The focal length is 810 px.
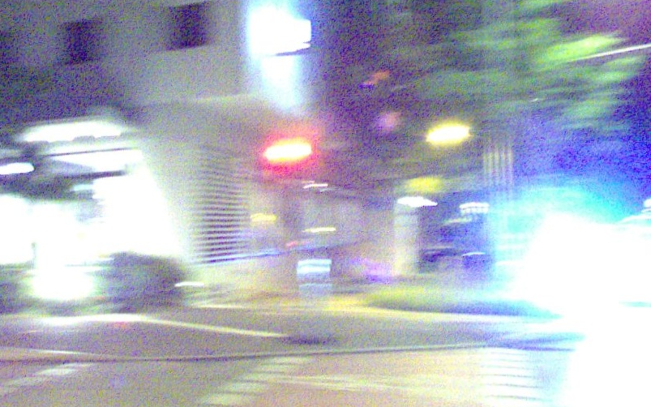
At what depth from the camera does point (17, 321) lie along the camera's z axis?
12.8m

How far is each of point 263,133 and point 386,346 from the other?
2005 centimetres

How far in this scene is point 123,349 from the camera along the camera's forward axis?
10878 millimetres

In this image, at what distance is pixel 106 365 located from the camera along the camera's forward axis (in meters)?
9.84

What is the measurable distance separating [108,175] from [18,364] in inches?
761

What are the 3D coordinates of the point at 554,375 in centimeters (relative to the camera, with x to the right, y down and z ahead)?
(234, 178, 921)

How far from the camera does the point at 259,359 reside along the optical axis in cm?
1052

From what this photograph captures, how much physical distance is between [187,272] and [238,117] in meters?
8.88

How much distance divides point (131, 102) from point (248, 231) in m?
7.59

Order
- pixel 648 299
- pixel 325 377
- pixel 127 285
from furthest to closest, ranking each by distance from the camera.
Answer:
1. pixel 648 299
2. pixel 127 285
3. pixel 325 377

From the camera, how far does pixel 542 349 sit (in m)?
11.8

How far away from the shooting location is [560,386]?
8689 mm

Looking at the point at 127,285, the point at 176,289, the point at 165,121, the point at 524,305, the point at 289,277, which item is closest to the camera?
the point at 127,285

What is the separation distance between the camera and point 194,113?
24.1 m

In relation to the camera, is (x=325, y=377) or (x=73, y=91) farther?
(x=73, y=91)

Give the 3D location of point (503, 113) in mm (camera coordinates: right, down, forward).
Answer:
(5216, -2611, 26622)

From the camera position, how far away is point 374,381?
8.63 metres

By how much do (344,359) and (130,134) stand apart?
1440 cm

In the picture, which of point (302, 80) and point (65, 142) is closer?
point (65, 142)

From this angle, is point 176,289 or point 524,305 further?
point 524,305

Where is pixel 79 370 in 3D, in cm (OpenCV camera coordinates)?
(-292, 195, 930)

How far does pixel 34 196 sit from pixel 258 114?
10290mm

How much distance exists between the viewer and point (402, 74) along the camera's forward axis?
97.2 feet
